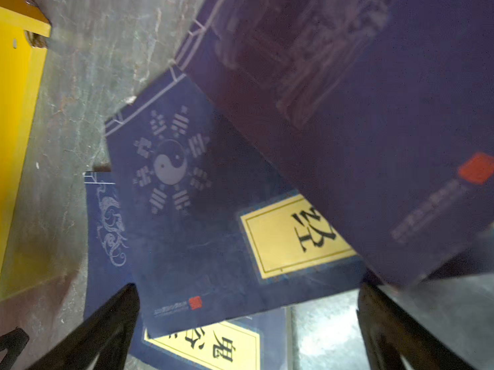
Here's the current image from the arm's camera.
**If you stood where the camera is, facing the same way, which way, right or left, would you turn your head to look straight at the navy book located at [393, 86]?**
right

**Would the navy book be right of centre in a horizontally flipped copy of this image?**
no

